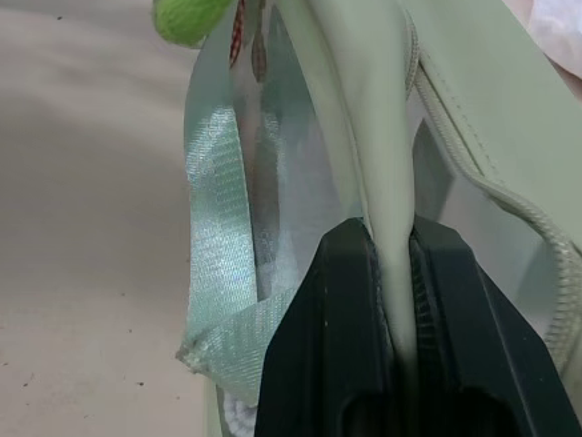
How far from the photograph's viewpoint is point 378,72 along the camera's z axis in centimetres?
10.0

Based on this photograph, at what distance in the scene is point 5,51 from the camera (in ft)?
1.066

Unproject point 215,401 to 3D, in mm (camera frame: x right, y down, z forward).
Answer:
(-30, 73, 218)

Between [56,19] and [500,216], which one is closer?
[500,216]

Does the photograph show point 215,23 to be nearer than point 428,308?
No

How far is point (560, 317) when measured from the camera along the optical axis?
0.242 feet

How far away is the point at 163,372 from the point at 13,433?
53 millimetres

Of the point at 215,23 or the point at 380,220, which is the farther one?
the point at 215,23

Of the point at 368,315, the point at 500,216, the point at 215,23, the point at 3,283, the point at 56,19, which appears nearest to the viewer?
the point at 368,315

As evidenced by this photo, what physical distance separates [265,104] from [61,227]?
0.132 metres

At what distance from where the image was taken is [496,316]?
6.5cm

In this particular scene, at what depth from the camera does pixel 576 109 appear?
11.5cm

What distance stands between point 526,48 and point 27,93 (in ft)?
0.907

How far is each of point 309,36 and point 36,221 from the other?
0.598 feet

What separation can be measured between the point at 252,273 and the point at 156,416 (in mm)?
72

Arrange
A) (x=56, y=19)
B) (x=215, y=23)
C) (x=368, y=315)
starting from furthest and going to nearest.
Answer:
(x=56, y=19)
(x=215, y=23)
(x=368, y=315)

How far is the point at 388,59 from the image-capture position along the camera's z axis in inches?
4.01

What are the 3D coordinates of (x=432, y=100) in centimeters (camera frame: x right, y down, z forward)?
(3.0, -2.5, 10.6)

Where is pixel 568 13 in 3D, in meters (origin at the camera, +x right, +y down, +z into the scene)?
(0.231, -0.170, 0.408)

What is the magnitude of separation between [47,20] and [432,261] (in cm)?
36.1

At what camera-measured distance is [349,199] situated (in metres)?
0.098

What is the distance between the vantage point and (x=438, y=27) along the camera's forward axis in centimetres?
12.8

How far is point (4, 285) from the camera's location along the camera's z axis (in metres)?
0.231
